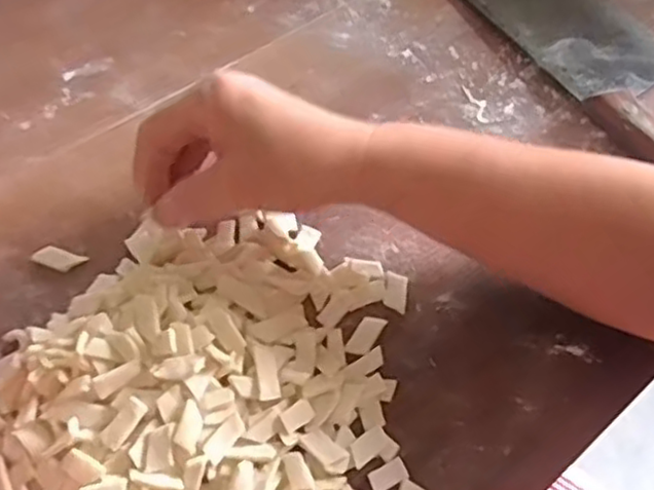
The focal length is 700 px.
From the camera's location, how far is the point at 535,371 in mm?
369

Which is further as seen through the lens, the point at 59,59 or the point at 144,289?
the point at 59,59

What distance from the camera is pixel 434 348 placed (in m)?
0.375

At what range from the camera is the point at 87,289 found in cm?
39.2

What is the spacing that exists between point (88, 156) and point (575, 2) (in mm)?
355

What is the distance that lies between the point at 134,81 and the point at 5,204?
111 mm

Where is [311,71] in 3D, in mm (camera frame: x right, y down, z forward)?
(-9, -116, 478)

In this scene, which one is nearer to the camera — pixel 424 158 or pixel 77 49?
pixel 424 158

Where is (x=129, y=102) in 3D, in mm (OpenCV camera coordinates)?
(-121, -89, 468)

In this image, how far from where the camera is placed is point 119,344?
35.5 cm

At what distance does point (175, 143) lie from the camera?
36.1 centimetres

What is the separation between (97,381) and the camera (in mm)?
344

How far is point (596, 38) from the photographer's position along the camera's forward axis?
481 millimetres

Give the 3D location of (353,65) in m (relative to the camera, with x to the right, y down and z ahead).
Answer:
(0.020, -0.122, 0.482)

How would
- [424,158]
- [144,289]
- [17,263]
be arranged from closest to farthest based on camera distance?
[424,158] < [144,289] < [17,263]

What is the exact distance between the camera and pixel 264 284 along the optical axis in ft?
1.251

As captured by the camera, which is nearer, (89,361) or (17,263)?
(89,361)

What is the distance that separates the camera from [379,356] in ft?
1.217

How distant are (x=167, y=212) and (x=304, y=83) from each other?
0.153 meters

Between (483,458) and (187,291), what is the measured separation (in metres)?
0.173

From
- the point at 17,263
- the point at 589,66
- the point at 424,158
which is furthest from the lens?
the point at 589,66

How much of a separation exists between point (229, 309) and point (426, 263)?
11.2 cm
